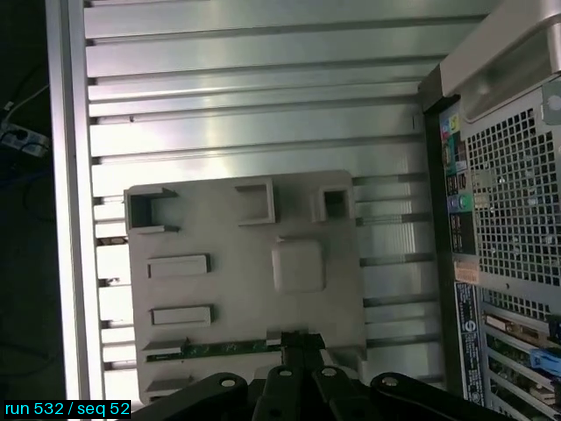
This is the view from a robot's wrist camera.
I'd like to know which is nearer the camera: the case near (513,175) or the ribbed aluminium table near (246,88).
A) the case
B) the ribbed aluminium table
A)
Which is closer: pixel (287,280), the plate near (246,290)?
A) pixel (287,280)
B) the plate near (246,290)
A)
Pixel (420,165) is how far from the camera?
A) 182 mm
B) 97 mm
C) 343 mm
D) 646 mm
C)
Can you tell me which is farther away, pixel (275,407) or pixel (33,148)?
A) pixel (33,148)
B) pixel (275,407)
A)
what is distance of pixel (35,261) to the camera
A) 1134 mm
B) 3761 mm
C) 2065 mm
A)
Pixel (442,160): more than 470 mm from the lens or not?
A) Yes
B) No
B)
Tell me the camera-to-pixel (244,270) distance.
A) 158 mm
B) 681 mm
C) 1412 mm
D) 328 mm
D)
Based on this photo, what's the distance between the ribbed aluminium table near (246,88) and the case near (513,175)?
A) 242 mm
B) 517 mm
A)
